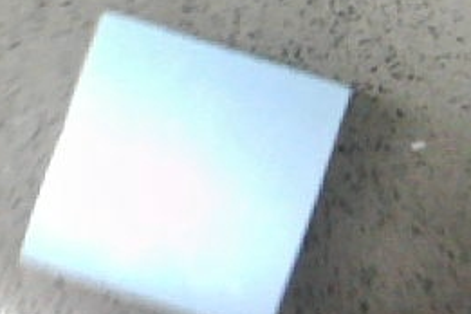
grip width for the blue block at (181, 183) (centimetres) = 5.7
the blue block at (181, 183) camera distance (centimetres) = 19.2
